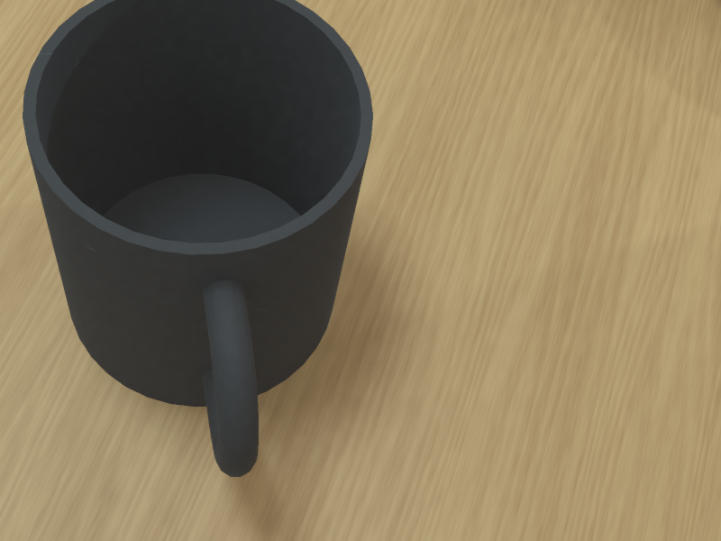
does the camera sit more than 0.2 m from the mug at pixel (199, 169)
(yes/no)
yes
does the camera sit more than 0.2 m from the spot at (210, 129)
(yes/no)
yes
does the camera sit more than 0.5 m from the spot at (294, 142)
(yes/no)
no
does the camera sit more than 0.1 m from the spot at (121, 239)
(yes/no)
yes
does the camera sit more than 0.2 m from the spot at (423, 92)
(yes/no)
yes
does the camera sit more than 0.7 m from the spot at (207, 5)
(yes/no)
no
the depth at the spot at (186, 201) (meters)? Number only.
0.350
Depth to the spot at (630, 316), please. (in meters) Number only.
0.355
